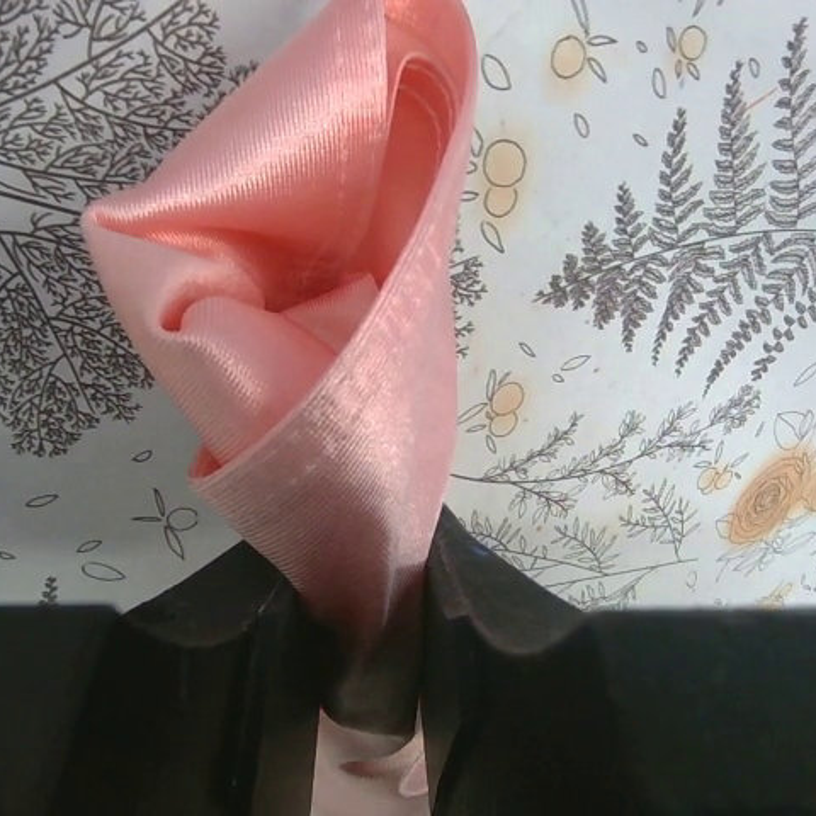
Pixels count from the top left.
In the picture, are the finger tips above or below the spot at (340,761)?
In the picture, the finger tips are above the spot at (340,761).
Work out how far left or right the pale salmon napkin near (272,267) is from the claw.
Should be 13 mm left.
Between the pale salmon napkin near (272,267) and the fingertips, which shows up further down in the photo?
The fingertips are further down in the photo.
